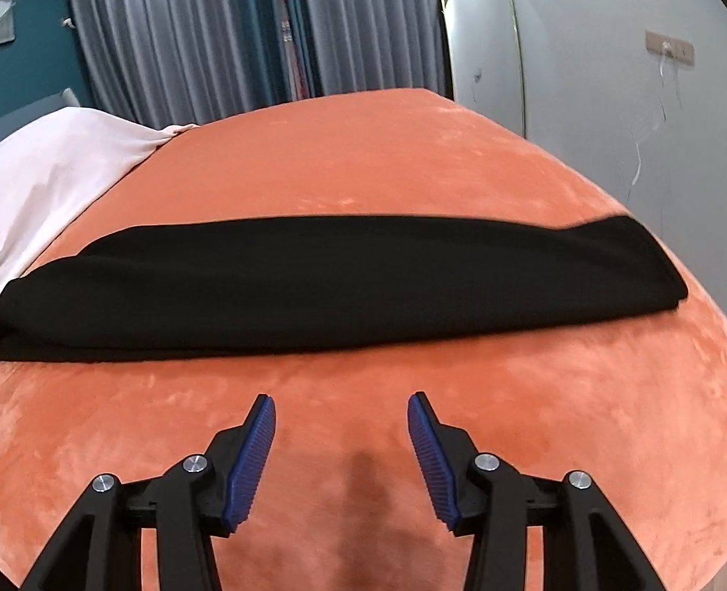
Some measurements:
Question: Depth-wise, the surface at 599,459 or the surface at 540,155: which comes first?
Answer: The surface at 599,459.

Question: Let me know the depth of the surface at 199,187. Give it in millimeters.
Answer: 579mm.

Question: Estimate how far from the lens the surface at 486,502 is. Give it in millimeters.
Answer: 66mm.

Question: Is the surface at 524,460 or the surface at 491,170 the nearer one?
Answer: The surface at 524,460.

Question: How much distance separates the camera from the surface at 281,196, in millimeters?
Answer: 468mm.

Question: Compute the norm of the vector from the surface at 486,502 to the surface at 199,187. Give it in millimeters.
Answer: 679mm.

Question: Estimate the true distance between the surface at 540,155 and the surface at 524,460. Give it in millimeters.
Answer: 576mm.

